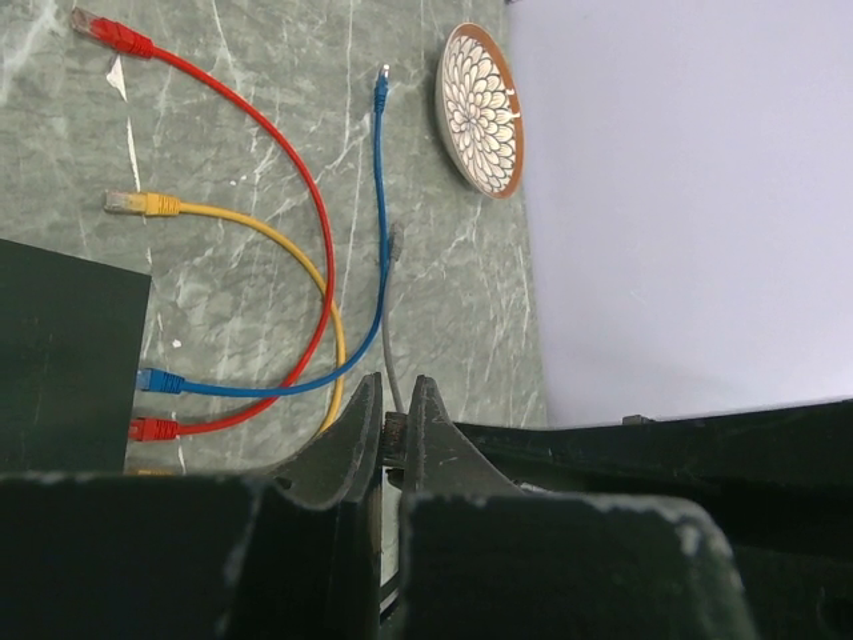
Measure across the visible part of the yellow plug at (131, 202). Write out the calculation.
Actual size ≈ 4.2 cm
Opposite edges: (104, 202), (180, 204)
Apparent size = √((180 - 104)² + (204 - 202)²) = 76 px
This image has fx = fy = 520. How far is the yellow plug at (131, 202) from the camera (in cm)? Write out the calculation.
Distance = focal length × actual size / apparent size = 520 × 4.2 / 76 = 28.7 cm
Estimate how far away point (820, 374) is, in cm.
66.2
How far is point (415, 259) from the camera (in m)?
0.550
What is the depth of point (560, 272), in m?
0.833
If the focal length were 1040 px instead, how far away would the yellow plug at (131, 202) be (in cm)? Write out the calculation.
Distance = focal length × actual size / apparent size = 1040 × 4.2 / 76 = 57.5 cm
